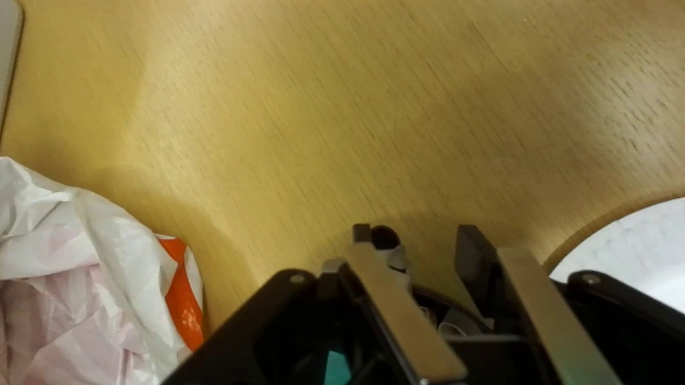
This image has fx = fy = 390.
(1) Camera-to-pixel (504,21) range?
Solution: Maybe 24.0 cm.
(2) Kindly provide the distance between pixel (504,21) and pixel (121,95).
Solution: Somewhere around 31.0 cm.
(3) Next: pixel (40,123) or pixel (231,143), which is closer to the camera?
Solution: It's pixel (231,143).
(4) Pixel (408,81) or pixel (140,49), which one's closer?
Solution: Pixel (408,81) is nearer.
